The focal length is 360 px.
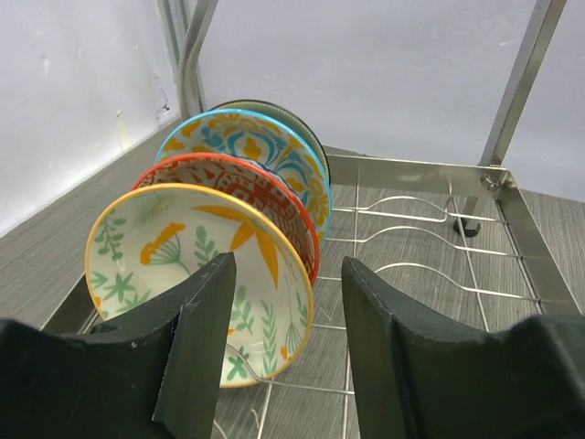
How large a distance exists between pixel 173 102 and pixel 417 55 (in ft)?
1.189

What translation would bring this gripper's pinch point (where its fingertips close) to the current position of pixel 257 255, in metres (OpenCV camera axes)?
(-0.018, 0.003, 0.062)

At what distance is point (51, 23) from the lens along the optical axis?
1.213 ft

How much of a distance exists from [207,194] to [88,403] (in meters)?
0.115

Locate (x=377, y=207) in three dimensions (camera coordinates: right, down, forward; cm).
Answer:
(8.8, -1.5, 37.4)

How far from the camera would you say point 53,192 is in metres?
0.409

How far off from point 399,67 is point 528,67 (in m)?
0.222

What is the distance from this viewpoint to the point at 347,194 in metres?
0.390

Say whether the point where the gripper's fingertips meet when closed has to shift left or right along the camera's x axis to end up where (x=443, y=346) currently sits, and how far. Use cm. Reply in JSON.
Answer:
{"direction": "right", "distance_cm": 2.4}

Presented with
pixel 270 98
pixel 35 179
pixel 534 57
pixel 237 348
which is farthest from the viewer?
pixel 270 98

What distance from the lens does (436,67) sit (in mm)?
424

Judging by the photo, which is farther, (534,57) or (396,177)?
(396,177)

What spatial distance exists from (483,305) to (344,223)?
140 mm

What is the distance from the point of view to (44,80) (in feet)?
1.232

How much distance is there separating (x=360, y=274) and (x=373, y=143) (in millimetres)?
430

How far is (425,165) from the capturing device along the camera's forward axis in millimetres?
300

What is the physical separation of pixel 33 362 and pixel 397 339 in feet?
0.200

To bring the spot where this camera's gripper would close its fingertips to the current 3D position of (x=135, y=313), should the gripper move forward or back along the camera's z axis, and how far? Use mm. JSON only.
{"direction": "back", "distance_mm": 66}

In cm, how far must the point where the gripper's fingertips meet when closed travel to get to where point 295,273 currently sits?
2.4

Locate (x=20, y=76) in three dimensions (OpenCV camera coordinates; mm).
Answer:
(-272, -145, 355)

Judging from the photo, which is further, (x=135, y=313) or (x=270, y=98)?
(x=270, y=98)

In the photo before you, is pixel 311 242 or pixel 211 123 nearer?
pixel 311 242

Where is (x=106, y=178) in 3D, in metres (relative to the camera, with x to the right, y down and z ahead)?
(-0.219, -0.050, 0.419)

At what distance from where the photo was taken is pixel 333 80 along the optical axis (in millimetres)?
486

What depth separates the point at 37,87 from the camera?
37.2 centimetres

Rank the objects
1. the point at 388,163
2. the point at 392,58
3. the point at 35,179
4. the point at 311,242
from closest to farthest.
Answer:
the point at 311,242 < the point at 388,163 < the point at 35,179 < the point at 392,58

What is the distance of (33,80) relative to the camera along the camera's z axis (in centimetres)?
36.6
